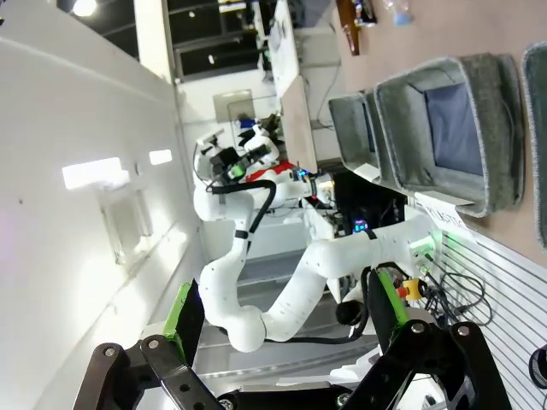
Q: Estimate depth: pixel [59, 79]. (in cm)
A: 186 cm.
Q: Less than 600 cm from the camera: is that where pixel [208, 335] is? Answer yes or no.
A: Yes.
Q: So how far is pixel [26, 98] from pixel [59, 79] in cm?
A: 51 cm.
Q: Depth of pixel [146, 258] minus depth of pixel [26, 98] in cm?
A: 170 cm.
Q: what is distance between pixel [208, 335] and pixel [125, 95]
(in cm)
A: 333 cm.
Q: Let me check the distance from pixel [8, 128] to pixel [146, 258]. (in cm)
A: 212 cm.
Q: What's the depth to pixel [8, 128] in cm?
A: 129 cm.
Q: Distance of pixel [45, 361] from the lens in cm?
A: 125 cm.
